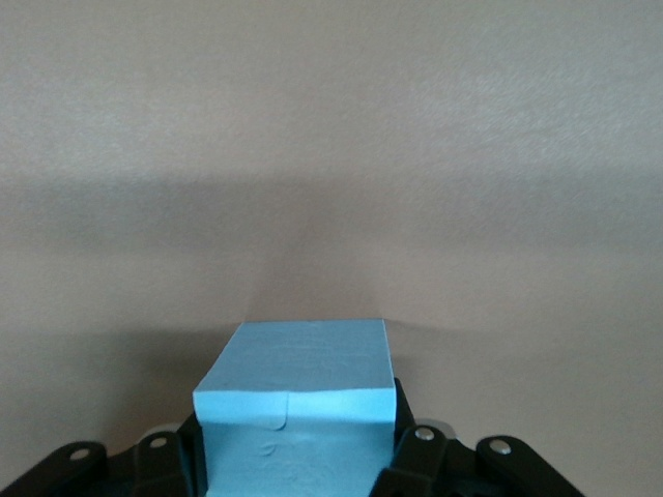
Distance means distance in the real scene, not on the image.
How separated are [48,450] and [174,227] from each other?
5.02 inches

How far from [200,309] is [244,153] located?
0.221 feet

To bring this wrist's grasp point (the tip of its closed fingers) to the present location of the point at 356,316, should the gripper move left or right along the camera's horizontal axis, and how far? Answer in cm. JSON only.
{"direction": "right", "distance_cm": 2.0}

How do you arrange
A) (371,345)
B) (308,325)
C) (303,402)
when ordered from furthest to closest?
1. (308,325)
2. (371,345)
3. (303,402)

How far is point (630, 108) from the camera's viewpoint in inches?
5.81

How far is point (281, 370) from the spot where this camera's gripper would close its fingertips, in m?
0.042

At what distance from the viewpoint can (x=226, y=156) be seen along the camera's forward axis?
157 millimetres

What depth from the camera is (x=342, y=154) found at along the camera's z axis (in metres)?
0.155

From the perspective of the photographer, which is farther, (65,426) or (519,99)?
(65,426)

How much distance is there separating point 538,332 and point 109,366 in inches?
7.33

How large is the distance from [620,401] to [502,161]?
0.117 m

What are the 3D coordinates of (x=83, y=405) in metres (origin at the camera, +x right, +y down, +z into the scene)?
(-0.115, 0.071, 0.181)

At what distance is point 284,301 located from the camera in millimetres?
167

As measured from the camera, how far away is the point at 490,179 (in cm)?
15.5

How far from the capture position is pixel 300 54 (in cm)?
14.8

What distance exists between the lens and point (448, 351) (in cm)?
17.0

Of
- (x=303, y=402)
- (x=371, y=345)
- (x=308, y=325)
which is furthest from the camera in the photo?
(x=308, y=325)

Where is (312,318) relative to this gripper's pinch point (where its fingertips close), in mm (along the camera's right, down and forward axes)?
(2, -31, 5)

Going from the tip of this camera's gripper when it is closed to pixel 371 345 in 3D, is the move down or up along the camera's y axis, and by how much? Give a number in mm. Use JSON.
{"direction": "up", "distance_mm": 26}

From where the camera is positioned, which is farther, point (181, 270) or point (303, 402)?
point (181, 270)

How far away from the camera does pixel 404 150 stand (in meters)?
0.154

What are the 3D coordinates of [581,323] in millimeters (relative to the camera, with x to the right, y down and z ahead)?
(103, 31, 165)

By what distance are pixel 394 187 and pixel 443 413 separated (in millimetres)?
101

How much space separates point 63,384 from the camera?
18.0cm

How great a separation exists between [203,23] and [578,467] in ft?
0.798

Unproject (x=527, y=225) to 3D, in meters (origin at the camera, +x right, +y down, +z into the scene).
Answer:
(0.077, -0.010, 0.158)

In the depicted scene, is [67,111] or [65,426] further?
[65,426]
